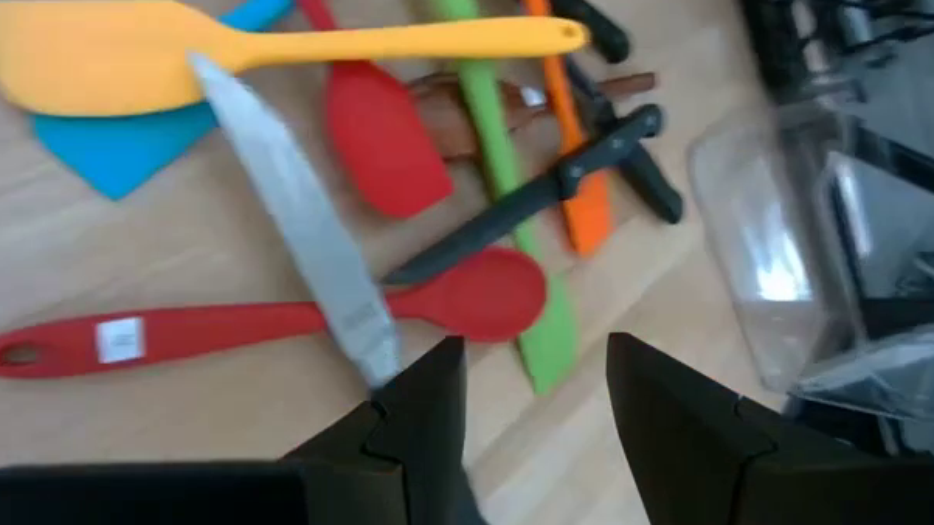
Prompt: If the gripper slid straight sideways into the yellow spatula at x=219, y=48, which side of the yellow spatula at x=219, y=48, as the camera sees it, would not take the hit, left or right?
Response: Left.

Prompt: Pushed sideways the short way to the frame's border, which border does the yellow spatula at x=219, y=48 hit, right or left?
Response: Left.

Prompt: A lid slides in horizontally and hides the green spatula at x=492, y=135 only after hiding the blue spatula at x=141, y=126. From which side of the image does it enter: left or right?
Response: Left.

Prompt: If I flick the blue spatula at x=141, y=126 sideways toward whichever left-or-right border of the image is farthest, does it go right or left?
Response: Right.

